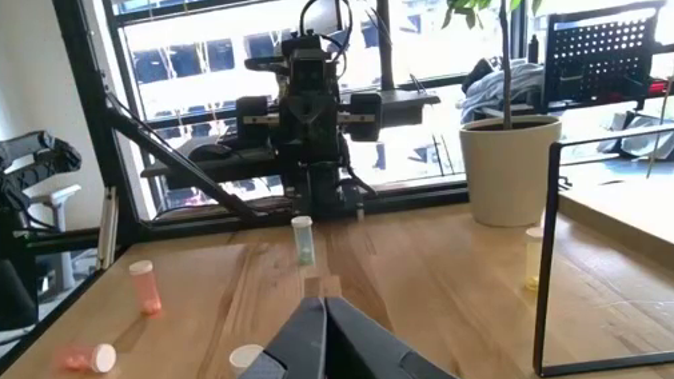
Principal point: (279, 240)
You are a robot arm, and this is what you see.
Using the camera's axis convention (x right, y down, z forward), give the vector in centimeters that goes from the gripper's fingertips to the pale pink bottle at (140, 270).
[-18.2, 1.7, 39.2]
